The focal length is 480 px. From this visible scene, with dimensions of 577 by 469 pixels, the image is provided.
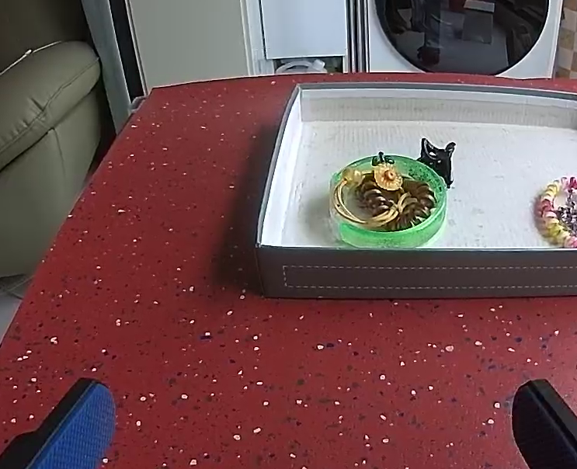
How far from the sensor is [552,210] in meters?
0.270

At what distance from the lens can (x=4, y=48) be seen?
1088mm

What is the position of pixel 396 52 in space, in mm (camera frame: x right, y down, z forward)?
(293, -504, 1231)

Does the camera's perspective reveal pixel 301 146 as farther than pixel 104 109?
No

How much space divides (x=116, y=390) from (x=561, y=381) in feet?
0.707

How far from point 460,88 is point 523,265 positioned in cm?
20.8

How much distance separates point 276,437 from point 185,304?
97mm

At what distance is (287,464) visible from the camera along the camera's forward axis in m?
0.181

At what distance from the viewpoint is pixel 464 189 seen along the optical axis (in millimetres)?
309

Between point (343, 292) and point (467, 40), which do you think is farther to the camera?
point (467, 40)

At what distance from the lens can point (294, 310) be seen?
247 millimetres

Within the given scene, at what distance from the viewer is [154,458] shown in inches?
7.39

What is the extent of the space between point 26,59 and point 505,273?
1.030m

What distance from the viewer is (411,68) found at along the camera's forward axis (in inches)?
49.52

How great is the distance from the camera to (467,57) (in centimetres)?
121.9

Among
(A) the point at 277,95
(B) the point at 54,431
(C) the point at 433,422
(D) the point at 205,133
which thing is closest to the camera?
(B) the point at 54,431

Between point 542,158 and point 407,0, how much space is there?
3.219 feet

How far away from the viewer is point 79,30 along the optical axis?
1.071m

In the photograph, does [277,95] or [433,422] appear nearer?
[433,422]

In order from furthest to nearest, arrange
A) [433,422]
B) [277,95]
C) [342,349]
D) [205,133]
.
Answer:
[277,95], [205,133], [342,349], [433,422]

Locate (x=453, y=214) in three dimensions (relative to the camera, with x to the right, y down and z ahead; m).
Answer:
(0.103, -0.013, 0.288)

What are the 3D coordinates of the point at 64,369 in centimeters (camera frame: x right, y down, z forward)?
(-12.0, 7.1, 22.9)

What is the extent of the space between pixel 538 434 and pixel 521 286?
0.512 ft
